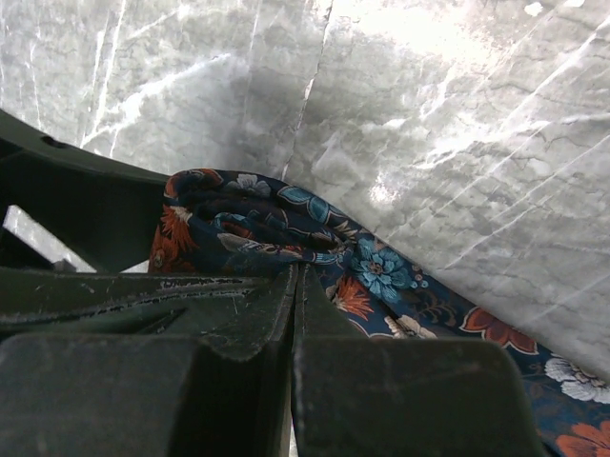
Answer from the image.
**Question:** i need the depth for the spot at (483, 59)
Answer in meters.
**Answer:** ~0.126m

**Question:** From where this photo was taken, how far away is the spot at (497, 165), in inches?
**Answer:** ~5.2in

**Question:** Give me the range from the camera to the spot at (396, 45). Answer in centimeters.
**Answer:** ~13.9cm

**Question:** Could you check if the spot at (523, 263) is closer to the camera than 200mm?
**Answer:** Yes

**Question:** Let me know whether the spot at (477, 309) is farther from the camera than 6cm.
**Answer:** Yes

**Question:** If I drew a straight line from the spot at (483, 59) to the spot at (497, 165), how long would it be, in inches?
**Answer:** ~1.4in

